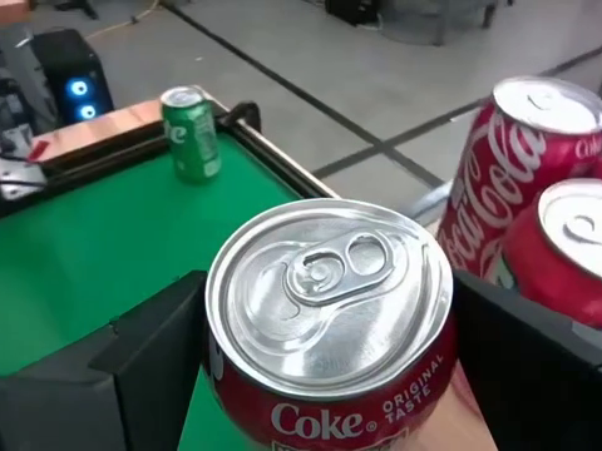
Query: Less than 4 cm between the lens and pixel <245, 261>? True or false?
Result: false
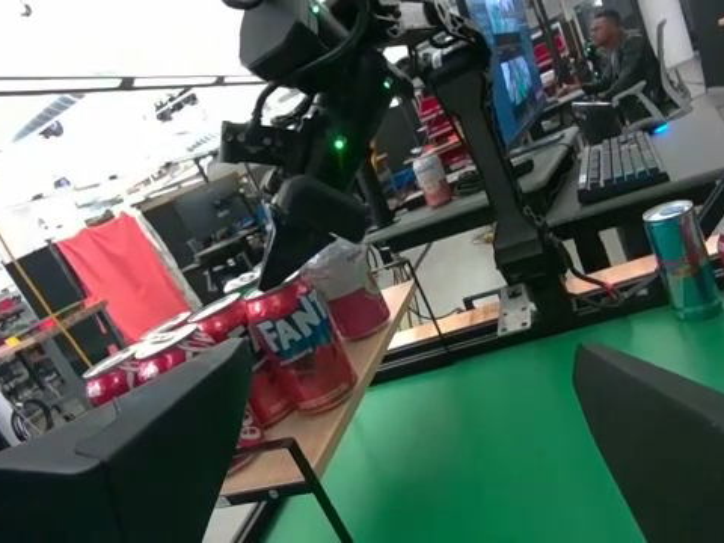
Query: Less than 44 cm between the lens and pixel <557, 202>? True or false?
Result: false
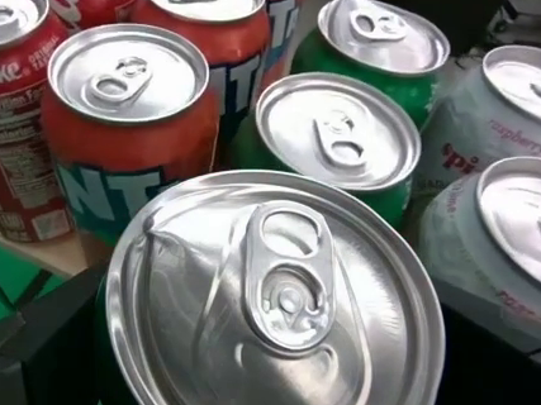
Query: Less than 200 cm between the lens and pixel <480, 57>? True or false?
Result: false
